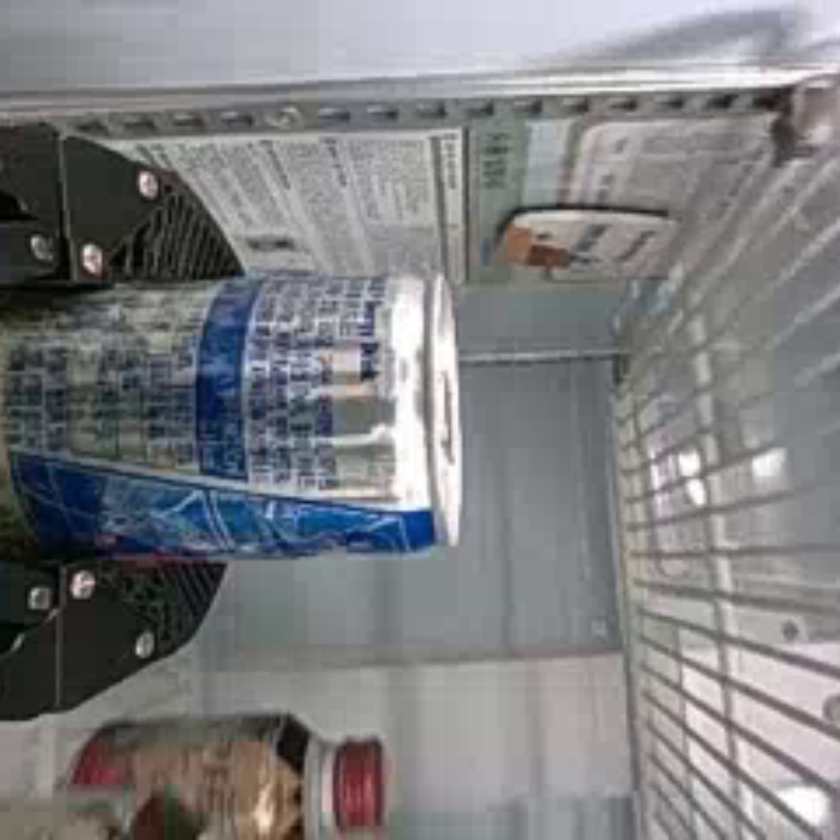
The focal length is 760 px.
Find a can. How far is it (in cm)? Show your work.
Location: (197, 421)
Endpoints: (155, 285), (155, 554)
Size in the image = 554 - 285 = 269 px
Real size ≈ 4.9 cm
Distance from the camera = focal length × real size / size in the image = 760 × 4.9 / 269 = 13.8 cm
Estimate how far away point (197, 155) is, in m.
0.24
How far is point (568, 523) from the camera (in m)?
0.50
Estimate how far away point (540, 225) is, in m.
0.29
